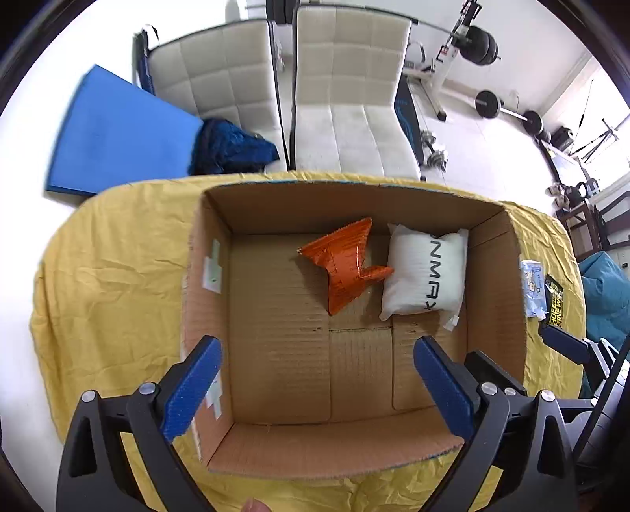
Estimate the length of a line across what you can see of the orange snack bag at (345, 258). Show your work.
Physical size ≈ 6.9 cm
Opposite edges: (332, 232), (363, 292)
Size in the image = √((363 − 332)² + (292 − 232)²) = 68 px
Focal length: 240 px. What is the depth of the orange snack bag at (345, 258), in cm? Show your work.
Depth = focal length × physical size / size in the image = 240 × 6.9 / 68 = 24.4 cm
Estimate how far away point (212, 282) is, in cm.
21.5
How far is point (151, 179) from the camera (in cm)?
44.3
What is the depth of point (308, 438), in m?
0.205
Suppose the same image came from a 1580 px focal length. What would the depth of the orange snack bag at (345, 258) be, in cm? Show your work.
Depth = focal length × physical size / size in the image = 1580 × 6.9 / 68 = 160.3 cm
